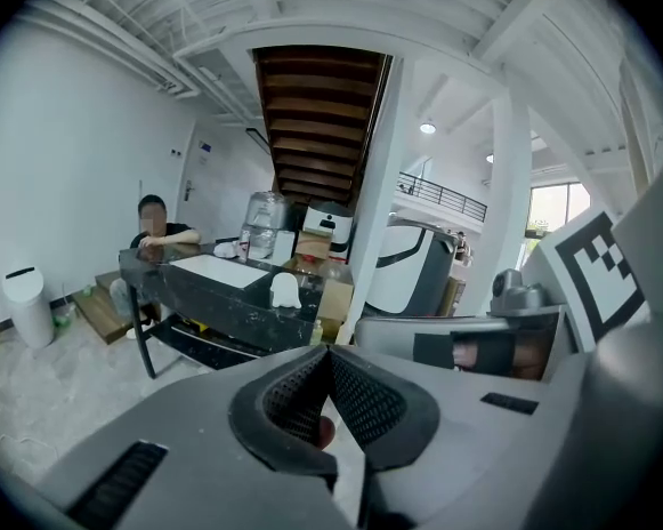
1. What distance is pixel 191,127 from the camera at?
a) 5.5 feet
b) 8.3 feet
a) 5.5 feet
2. Taking pixel 169,229 as the closer one, how much farther is pixel 337,235?
a) 2.7 feet
b) 6.0 feet
a) 2.7 feet
3. Of the table seen at 207,296 and pixel 338,296, which one is farther from the camera?
a) the table seen at 207,296
b) pixel 338,296
b) pixel 338,296
